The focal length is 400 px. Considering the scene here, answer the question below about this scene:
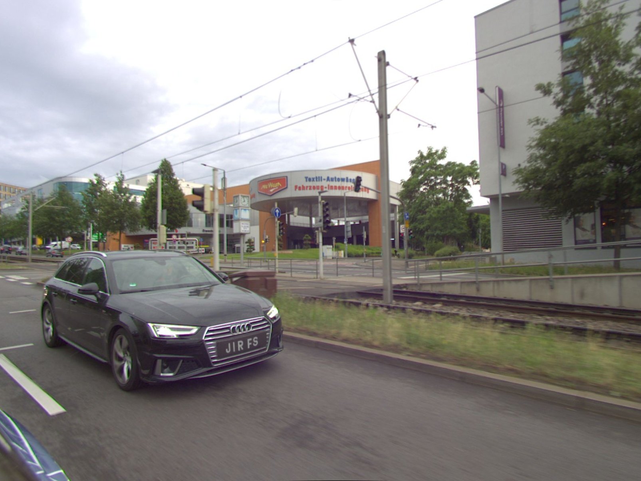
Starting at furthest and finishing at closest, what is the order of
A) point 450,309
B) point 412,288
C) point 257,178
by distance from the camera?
point 257,178 → point 412,288 → point 450,309

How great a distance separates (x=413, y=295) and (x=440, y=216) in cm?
2852

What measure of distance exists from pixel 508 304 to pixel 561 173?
14.1 metres

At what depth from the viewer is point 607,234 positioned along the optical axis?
1135 inches

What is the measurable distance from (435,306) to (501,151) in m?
25.7

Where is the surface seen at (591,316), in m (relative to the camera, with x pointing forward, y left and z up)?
(8.84, -6.20, -1.70)

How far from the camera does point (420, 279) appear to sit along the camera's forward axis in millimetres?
17815

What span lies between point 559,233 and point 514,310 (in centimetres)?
2523

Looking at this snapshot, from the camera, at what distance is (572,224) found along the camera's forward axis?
30333 millimetres

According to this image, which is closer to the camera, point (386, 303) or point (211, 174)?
point (211, 174)

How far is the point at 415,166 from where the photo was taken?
5296cm

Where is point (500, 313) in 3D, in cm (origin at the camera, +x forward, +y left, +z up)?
(996, -459, -179)

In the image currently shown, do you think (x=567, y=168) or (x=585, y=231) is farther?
(x=585, y=231)

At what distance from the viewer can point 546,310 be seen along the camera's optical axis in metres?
9.56

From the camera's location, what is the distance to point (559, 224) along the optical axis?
31097 millimetres

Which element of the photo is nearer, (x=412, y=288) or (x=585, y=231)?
(x=412, y=288)

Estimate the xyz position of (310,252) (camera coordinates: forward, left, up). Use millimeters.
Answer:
(63310, 1538, -1815)

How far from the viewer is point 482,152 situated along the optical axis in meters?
33.5

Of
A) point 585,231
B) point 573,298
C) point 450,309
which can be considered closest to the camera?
point 450,309

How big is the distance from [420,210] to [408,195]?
9.38ft

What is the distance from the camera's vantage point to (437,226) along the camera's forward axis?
40.1m

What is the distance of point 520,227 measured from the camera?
33.2 meters

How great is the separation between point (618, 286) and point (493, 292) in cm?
354
